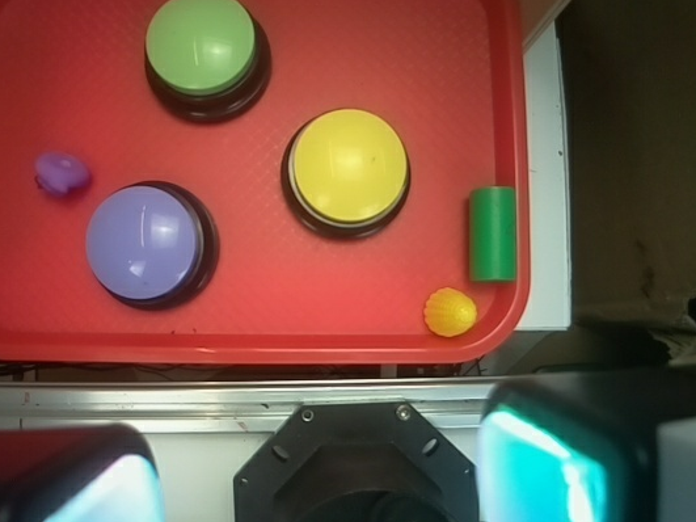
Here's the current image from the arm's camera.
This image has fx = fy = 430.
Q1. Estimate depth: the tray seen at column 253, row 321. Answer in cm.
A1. Maybe 30.3 centimetres.

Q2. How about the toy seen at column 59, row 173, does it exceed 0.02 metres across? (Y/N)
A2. Y

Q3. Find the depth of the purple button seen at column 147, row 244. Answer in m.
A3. I'd say 0.270 metres.

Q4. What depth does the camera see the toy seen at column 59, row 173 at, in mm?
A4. The camera is 279 millimetres from the toy seen at column 59, row 173.

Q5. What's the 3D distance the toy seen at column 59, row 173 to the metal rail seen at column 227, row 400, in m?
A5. Just about 0.189 metres.

